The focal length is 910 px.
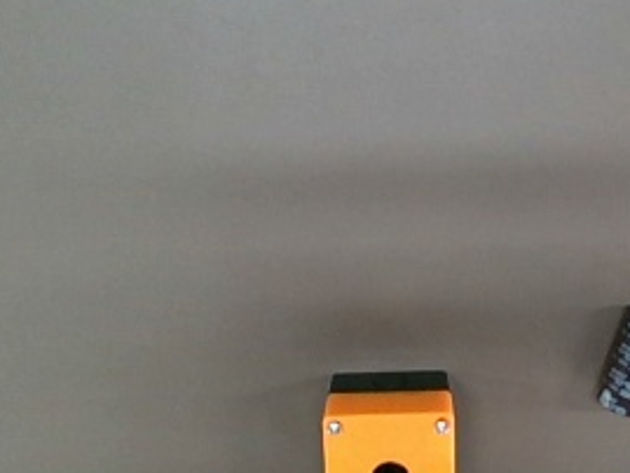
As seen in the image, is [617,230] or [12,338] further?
[12,338]

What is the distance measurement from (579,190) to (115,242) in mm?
271

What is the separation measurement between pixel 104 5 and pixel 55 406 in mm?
241

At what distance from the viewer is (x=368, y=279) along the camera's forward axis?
53.8cm

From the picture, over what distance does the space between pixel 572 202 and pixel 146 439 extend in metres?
0.297

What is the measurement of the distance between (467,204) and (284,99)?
0.395 ft

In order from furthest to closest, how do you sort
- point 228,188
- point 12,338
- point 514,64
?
point 12,338
point 228,188
point 514,64

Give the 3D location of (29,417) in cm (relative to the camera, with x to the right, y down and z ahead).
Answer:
(-17.2, 11.1, 57.9)

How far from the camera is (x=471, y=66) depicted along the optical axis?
503 mm

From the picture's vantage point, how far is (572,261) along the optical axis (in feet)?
1.719

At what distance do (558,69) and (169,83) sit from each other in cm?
21.8

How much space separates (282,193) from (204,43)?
0.094 metres

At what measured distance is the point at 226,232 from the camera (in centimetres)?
54.0

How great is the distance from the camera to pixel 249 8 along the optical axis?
19.99 inches

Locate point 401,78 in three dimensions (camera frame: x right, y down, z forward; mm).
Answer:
(49, -89, 509)

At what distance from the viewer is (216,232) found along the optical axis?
1.772ft

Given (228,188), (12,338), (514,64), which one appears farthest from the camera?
(12,338)

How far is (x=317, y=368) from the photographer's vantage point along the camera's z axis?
1.820 feet

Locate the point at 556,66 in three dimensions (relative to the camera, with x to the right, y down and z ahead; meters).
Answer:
(0.136, -0.096, 0.499)

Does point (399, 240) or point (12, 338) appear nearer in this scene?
point (399, 240)

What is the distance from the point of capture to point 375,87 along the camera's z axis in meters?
0.511

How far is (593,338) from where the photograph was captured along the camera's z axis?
534 millimetres

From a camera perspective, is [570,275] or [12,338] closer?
[570,275]
